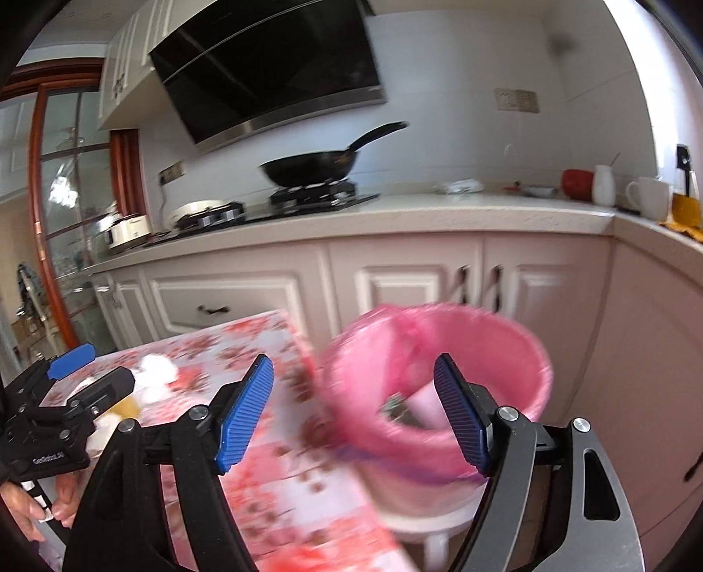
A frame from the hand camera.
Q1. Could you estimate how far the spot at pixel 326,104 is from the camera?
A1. Roughly 83.0cm.

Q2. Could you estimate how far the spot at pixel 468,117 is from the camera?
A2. Roughly 78.9cm.

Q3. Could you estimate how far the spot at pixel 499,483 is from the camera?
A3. Roughly 4.5cm.

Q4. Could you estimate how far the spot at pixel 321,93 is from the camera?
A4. Roughly 79.5cm.

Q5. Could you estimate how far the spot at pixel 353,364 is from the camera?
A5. Roughly 31.8cm.

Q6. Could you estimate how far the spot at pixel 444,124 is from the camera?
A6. Roughly 82.6cm.

